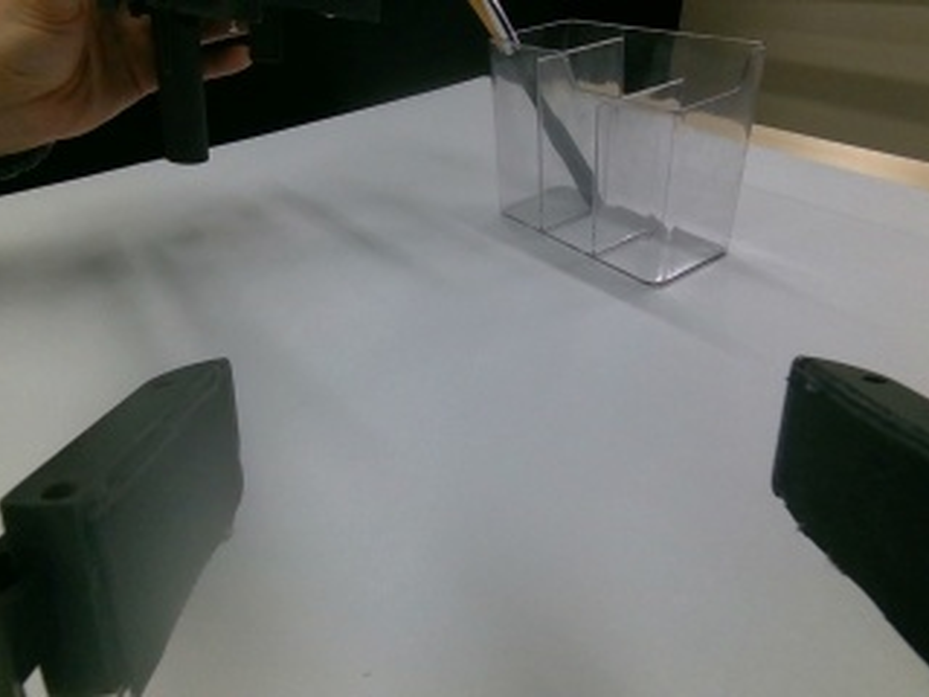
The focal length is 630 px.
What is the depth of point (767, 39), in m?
1.358
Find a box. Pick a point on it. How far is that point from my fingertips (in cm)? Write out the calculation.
Where the fingertips would meet: at (501, 384), depth ≈ 11.2 cm
Box: at (628, 143), depth ≈ 27.9 cm
Forward = object depth - fingertip depth = 27.9 - 11.2 = 16.7 cm
Right of the fingertips ≈ 7.0 cm
Down from the fingertips ≈ -9.7 cm
Distance = sqrt(forward^2 + right^2 + down^2) = sqrt(16.7^2 + 7.0^2 + (-9.7)^2) = 20.5 cm
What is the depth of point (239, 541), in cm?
20.5
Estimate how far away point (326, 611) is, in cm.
18.2
